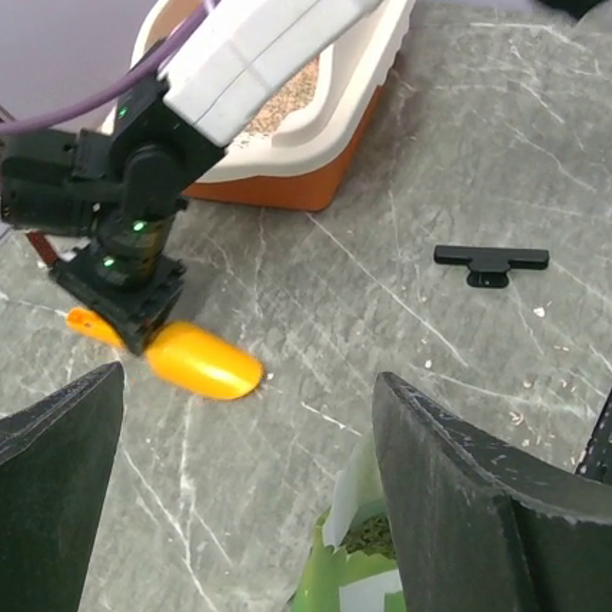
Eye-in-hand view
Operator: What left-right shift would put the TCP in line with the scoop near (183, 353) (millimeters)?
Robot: That's 76 mm left.
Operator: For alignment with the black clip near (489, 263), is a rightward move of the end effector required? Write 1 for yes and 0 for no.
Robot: 1
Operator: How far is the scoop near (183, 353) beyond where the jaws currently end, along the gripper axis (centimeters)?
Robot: Approximately 21.7 cm.
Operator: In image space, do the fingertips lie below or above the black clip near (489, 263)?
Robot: The fingertips appear below the black clip near (489, 263) in the picture.
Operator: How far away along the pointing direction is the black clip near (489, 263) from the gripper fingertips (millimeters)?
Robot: 278 mm or so.
